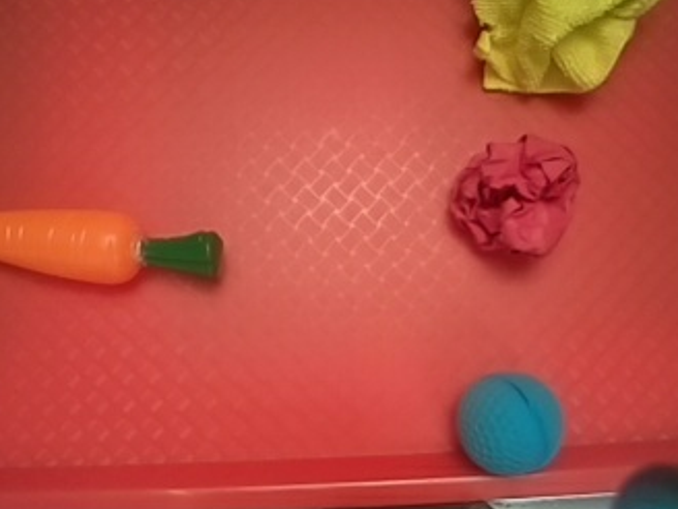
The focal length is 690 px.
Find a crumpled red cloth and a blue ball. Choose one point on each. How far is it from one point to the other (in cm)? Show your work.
Crumpled red cloth: at (515, 199), depth ≈ 26.5 cm
Blue ball: at (511, 421), depth ≈ 26.0 cm
Gap in the image plane ≈ 8.5 cm
Depth gap = 26.5 - 26.0 = 0.5 cm
Straight-line distance = sqrt(gap in the image plane^2 + depth gap^2) = sqrt(8.5^2 + 0.5^2) = 8.5 cm
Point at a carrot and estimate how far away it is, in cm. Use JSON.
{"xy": [65, 247], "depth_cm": 26.4}
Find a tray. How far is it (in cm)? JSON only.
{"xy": [313, 460], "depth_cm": 28.0}
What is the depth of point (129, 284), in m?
0.281
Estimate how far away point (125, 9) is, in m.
0.288
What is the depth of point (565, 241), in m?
0.287
